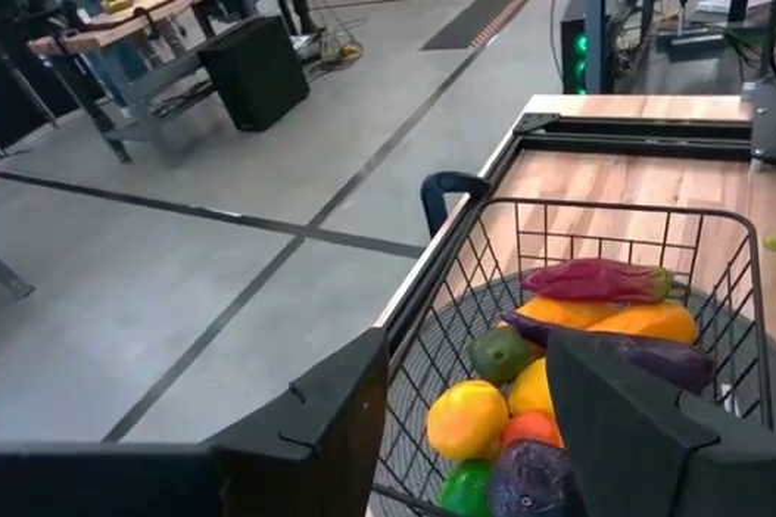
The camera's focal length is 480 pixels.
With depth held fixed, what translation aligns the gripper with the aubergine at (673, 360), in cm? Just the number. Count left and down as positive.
[-15.7, 11.8]

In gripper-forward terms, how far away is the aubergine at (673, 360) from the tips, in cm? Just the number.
19.5

